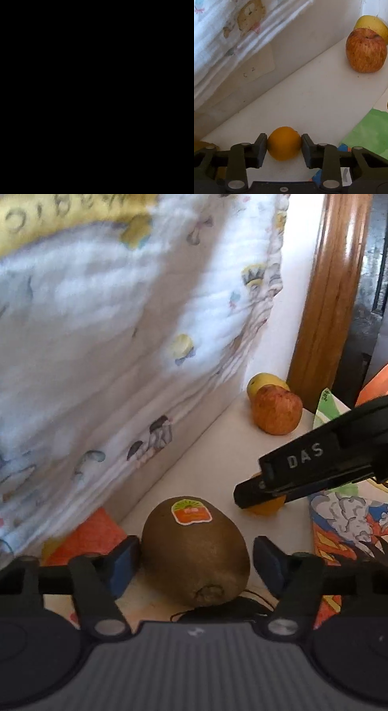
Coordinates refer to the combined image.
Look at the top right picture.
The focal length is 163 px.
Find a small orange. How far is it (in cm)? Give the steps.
Position in the image: (284, 143)
Opposite edges: (284, 126), (284, 161)
Span in pixels = 161 - 126 = 35 px
Actual span: about 3.0 cm
Distance = focal length * actual span / span in pixels = 163 * 3.0 / 35 = 14.0 cm
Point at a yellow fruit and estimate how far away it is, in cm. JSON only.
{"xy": [372, 25], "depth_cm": 20.4}
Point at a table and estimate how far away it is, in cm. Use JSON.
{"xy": [304, 101], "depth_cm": 20.2}
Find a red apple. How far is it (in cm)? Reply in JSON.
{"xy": [365, 50], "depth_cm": 18.3}
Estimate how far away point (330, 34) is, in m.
0.239
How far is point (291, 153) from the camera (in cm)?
12.9
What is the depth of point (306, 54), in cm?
23.0
